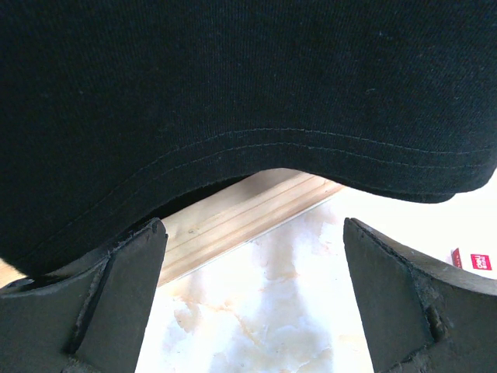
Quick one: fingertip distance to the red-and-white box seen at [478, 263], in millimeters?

150 millimeters

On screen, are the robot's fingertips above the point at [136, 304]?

yes

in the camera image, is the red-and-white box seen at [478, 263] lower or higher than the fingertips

lower

